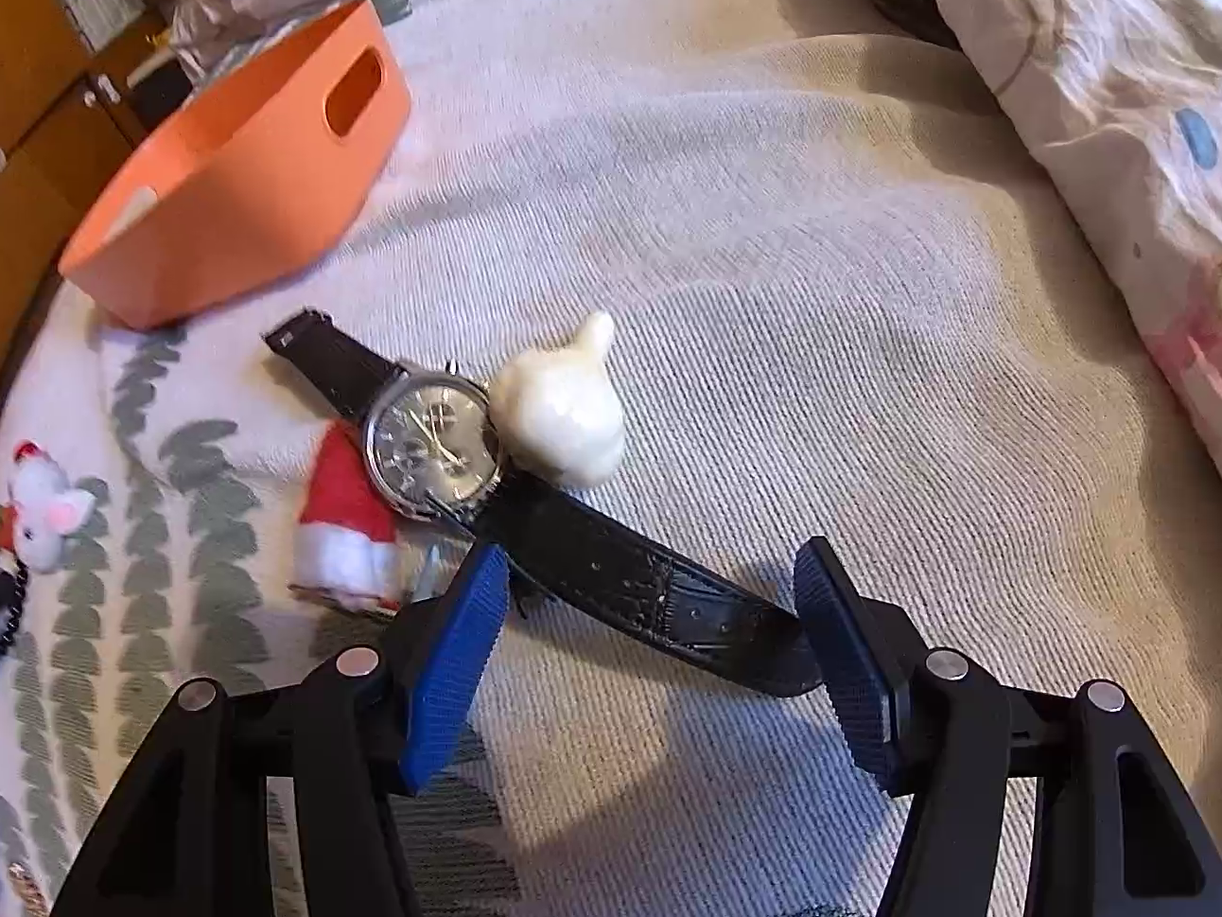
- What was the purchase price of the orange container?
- The price of the orange container cannot be determined from the photo.
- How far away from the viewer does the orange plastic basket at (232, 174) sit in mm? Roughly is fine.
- I'd say 151 millimetres.
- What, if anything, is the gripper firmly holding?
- Nothing; its jaws are open.
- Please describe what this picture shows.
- An open gripper with blue-padded jaws is positioned above a patterned fabric surface on which lie a wristwatch with a black strap, a small cream-coloured object, a miniature red-and-white Santa hat, a small white mouse-like toy and an orange container.
